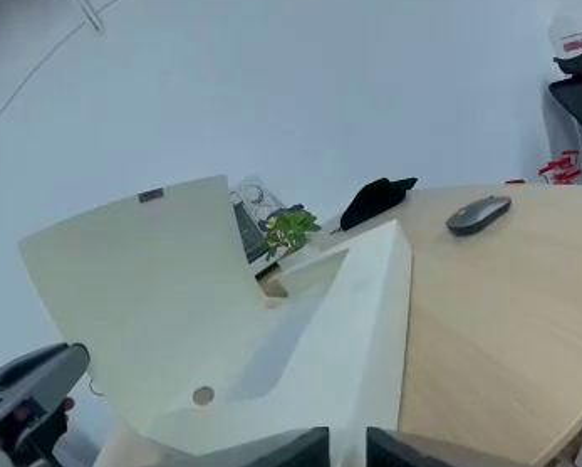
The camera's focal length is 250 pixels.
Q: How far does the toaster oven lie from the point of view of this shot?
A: I don't see the toaster oven anywhere in the frame.
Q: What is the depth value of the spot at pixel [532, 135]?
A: I'd say 106.9 centimetres.
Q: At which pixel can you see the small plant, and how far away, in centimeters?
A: [287, 230], 46.9 centimetres
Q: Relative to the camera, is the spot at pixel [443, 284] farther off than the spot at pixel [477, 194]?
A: No.
